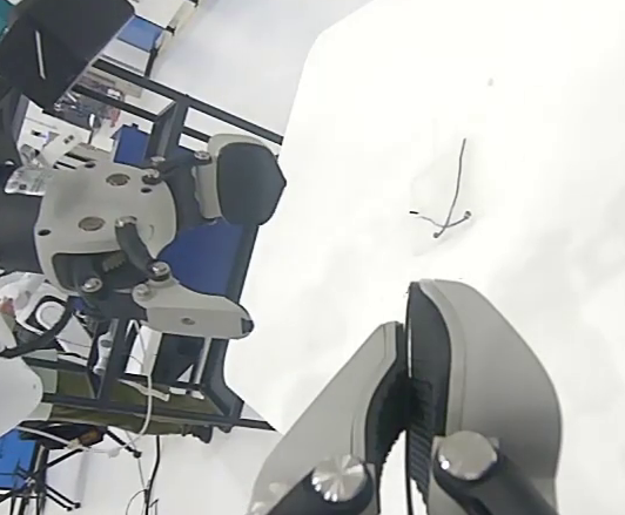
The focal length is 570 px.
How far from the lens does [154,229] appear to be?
0.321 m

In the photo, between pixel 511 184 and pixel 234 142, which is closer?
pixel 234 142

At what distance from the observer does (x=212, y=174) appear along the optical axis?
0.352 meters

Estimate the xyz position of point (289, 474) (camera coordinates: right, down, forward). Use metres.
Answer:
(-0.003, 0.034, 0.085)

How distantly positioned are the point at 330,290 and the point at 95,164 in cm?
37.4

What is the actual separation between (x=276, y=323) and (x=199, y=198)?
431 mm

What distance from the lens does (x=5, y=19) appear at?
244 mm

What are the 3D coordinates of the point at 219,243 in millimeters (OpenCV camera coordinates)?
(-308, -46, 2069)

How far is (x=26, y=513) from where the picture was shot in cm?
428.1

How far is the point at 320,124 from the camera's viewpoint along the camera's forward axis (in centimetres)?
85.0

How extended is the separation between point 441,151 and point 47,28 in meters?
0.388

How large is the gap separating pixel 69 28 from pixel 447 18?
1.534 ft

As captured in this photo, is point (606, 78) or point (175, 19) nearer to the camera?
point (606, 78)

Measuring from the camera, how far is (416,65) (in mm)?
646

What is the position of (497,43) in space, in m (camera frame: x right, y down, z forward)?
(0.173, -0.195, 0.522)

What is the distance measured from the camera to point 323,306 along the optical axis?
2.186ft

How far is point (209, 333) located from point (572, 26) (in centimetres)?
37.3

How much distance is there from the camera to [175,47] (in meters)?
5.657

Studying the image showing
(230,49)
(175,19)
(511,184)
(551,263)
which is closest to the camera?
(551,263)

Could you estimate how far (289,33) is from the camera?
3294 mm

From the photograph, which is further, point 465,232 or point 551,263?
point 465,232

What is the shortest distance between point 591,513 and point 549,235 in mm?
195

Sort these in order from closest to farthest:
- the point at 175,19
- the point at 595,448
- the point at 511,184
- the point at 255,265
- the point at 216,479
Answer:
1. the point at 595,448
2. the point at 511,184
3. the point at 255,265
4. the point at 216,479
5. the point at 175,19
